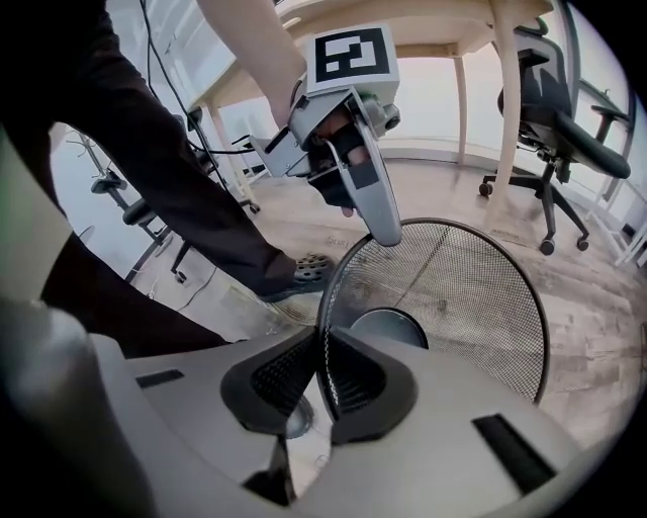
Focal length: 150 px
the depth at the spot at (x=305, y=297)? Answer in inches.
18.1 inches
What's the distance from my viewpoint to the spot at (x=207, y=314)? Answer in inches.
20.0 inches
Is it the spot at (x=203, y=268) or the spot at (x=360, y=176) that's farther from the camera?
The spot at (x=203, y=268)
